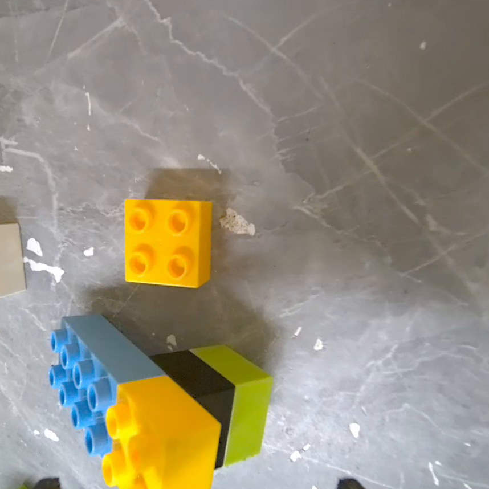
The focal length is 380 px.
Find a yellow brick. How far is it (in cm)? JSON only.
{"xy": [161, 462], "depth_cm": 10.9}
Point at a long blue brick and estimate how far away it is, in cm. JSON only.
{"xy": [100, 362], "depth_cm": 13.8}
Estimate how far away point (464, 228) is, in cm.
14.0
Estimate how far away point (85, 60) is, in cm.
17.0
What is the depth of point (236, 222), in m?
0.163
